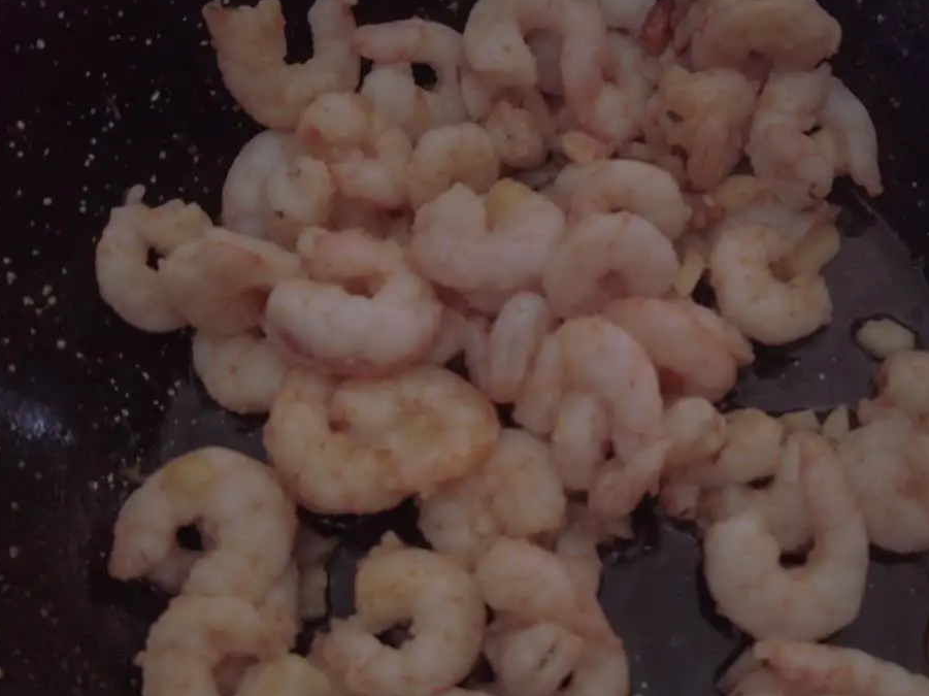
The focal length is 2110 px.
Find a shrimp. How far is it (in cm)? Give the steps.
Position in the image: (375, 436)
Endpoints: (267, 450), (497, 423)
Apparent span = √((497 − 267)² + (450 − 423)²) = 232 px
Actual span ≈ 4.8 cm
Distance = focal length × actual span ÷ apparent span = 2110 × 4.8 ÷ 232 = 43.7 cm
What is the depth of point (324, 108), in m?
0.46
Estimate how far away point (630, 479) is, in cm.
43.6
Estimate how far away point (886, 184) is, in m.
0.51
